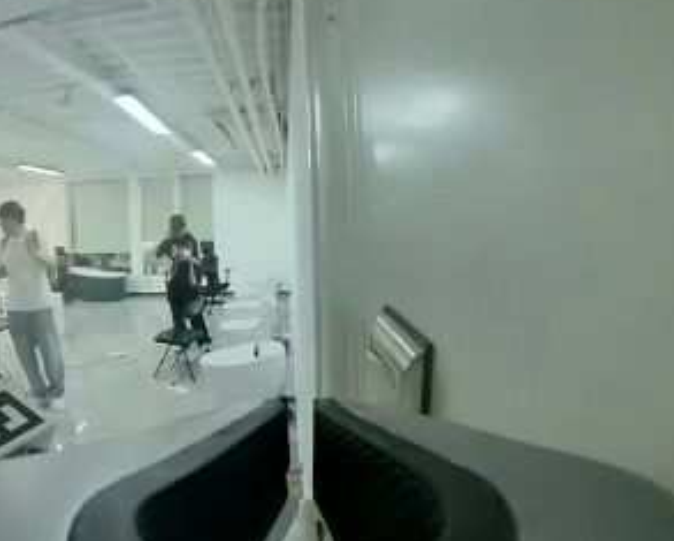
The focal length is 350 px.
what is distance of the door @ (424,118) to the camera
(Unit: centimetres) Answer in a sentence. The estimated depth of the door @ (424,118) from the camera is 13.8 cm.
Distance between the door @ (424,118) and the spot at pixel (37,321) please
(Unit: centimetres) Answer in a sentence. A string stretched from the door @ (424,118) to the spot at pixel (37,321) would measure 321.1 cm.
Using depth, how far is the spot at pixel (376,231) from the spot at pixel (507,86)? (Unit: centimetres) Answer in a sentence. The straight-line distance between the spot at pixel (376,231) and the spot at pixel (507,86) is 15.0 cm.
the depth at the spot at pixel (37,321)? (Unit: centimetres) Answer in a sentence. As far as I can tell, the spot at pixel (37,321) is 219.5 cm from the camera.
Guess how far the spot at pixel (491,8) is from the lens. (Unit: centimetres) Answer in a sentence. Seen from the camera, the spot at pixel (491,8) lies at a depth of 7.9 cm.
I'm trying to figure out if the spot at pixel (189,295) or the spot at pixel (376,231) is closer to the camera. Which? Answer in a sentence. Of the spot at pixel (189,295) and the spot at pixel (376,231), the camera is closer to the spot at pixel (376,231).
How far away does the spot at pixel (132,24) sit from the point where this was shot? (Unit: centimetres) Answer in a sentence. In this image, the depth of the spot at pixel (132,24) is roughly 157.0 cm.
